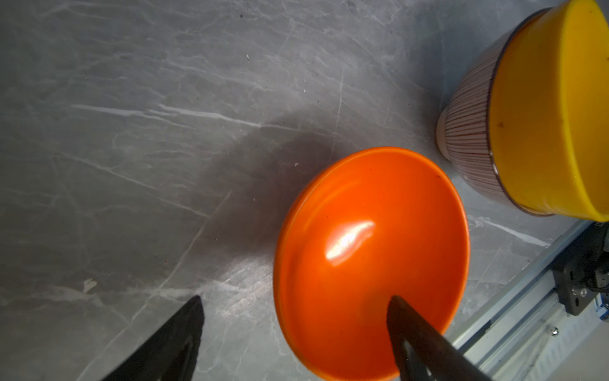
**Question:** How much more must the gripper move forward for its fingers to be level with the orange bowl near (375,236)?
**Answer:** 5.1 centimetres.

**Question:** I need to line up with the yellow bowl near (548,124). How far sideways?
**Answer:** Right by 11.2 centimetres.

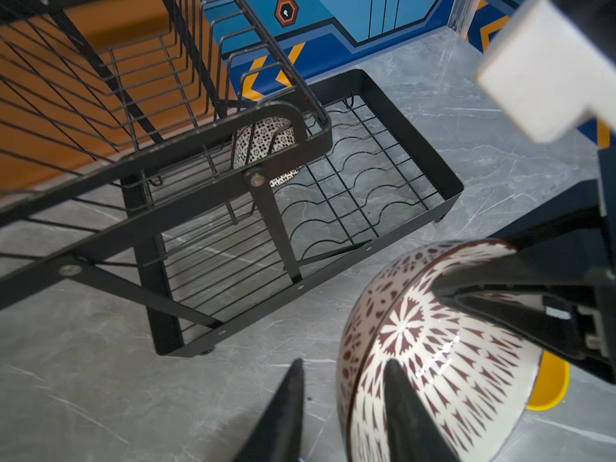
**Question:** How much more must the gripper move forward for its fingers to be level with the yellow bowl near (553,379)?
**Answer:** 10.5 centimetres.

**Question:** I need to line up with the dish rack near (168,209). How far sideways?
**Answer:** Left by 9.0 centimetres.

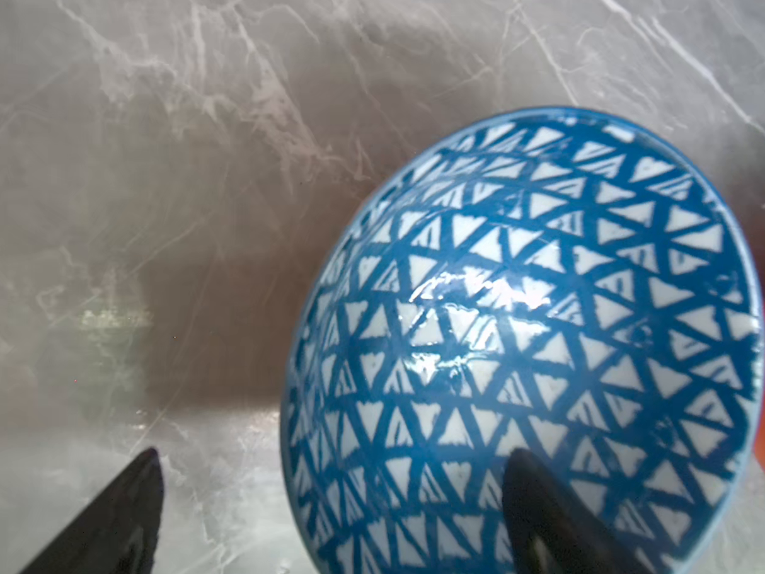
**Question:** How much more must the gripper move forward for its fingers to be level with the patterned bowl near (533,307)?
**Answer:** 4.7 centimetres.

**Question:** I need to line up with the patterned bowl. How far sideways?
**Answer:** Right by 6.2 centimetres.

